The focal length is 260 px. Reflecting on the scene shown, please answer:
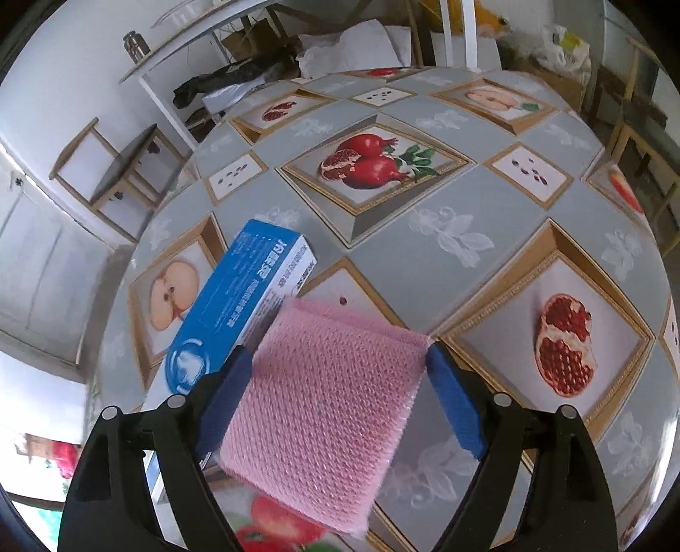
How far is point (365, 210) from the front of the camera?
0.19 metres

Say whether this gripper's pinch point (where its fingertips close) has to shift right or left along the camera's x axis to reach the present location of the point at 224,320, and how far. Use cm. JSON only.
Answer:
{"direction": "left", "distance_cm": 6.3}

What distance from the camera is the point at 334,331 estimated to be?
0.408 ft

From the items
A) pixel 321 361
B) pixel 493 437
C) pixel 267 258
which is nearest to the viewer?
pixel 493 437

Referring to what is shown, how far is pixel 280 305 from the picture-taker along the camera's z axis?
0.15 metres

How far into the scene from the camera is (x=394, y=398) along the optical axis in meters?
0.10

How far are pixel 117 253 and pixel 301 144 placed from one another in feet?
5.36

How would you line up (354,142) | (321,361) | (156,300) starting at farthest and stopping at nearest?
1. (354,142)
2. (156,300)
3. (321,361)

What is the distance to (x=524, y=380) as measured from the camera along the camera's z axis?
0.11 m

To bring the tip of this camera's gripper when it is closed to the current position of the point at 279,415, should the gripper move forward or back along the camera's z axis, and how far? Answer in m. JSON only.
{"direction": "back", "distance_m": 0.022}

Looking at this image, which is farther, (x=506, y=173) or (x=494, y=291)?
(x=506, y=173)

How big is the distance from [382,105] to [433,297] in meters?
0.25

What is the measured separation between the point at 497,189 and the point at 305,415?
0.657 ft

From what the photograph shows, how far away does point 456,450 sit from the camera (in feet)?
0.34

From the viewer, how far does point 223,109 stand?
2.819ft

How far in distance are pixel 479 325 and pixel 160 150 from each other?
144.6 cm

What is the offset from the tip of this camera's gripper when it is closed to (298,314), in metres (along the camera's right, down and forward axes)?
(-0.021, -0.019, 0.004)

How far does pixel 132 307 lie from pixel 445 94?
0.44m

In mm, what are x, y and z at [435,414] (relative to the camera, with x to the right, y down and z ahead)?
(51, 70, 116)

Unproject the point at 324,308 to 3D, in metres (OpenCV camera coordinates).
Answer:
(-0.006, 0.015, 0.133)

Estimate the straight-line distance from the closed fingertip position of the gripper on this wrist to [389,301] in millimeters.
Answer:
44

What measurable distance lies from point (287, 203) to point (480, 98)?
0.898 feet

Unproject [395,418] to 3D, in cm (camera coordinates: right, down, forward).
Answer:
(2.6, 6.0, 10.1)

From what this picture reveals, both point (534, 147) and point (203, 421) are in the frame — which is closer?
point (203, 421)

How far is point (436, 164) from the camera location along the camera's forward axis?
0.19 meters

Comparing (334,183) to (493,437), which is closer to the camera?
(493,437)

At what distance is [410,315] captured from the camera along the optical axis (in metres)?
0.14
